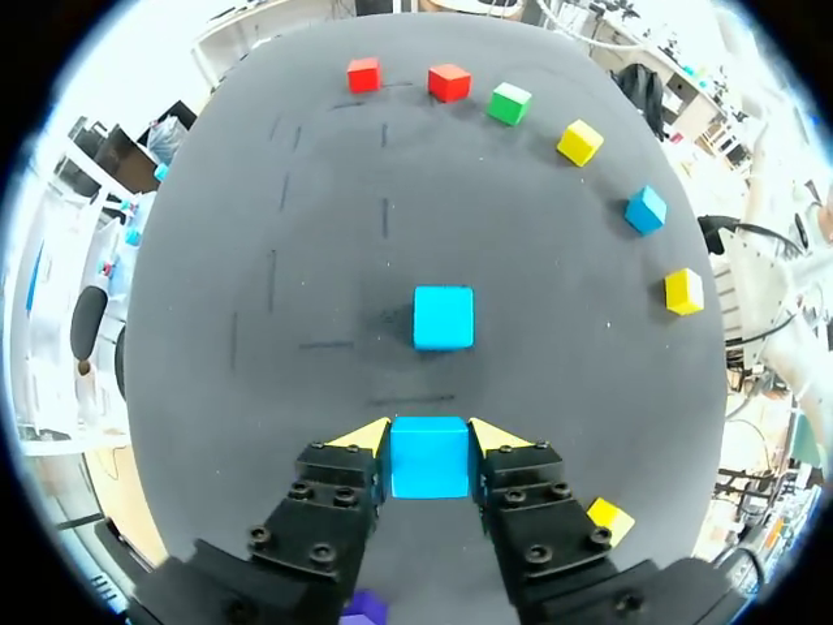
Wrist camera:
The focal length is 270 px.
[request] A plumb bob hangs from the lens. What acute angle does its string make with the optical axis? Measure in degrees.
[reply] About 12°
